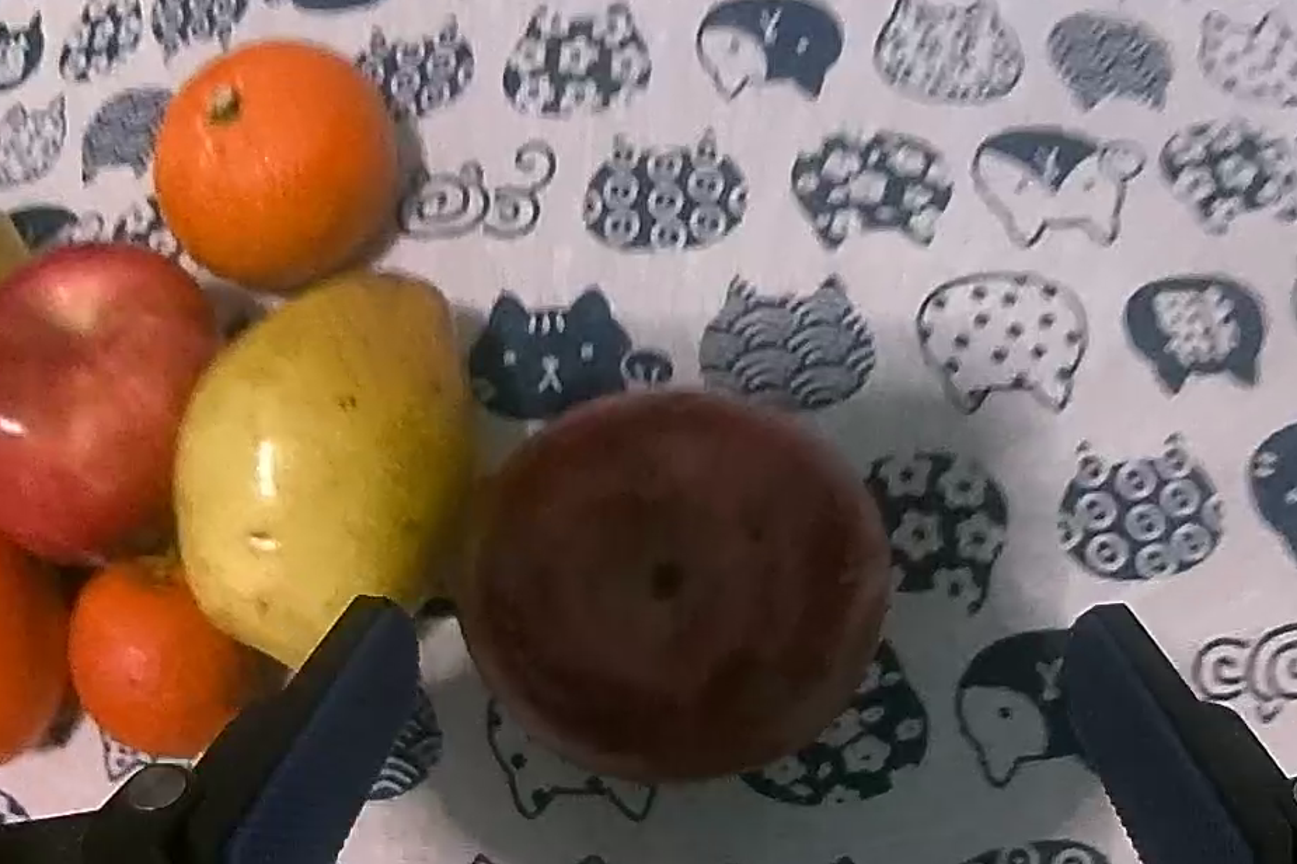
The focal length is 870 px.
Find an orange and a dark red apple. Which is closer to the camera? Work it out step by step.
Orange: pixel (272, 153), depth ~ 16.7 cm
Dark red apple: pixel (677, 564), depth ~ 12.6 cm
Comparison: 12.6 < 16.7
Answer: dark red apple
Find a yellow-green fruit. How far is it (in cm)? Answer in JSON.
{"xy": [327, 431], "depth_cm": 13.4}
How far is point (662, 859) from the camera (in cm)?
15.7
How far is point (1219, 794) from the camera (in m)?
0.07
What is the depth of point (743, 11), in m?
0.23
